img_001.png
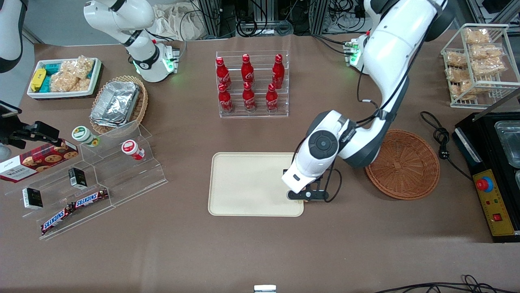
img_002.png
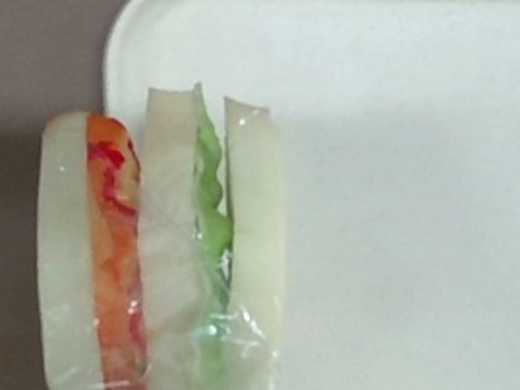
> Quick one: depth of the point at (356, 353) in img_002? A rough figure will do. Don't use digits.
twenty-eight centimetres
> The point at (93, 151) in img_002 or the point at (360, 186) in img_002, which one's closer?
the point at (93, 151) in img_002
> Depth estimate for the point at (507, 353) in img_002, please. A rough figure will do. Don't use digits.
twenty-nine centimetres
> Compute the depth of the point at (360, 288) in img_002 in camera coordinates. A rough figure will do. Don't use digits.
twenty-eight centimetres
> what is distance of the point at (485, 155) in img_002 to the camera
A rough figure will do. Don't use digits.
twenty-eight centimetres
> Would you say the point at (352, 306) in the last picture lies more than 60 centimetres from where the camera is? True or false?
false
